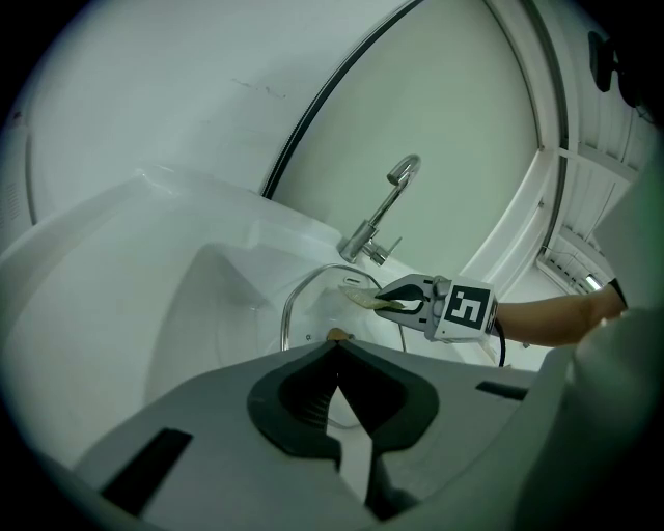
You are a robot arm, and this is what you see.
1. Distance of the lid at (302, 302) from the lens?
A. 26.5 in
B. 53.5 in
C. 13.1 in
C
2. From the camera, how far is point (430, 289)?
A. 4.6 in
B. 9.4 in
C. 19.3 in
B
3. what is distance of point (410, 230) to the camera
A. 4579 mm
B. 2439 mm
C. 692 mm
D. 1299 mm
C
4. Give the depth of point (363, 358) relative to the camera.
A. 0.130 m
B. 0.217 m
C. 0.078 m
C
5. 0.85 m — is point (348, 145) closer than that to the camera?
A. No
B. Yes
B
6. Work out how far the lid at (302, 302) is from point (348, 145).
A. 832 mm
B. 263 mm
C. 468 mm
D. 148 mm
C
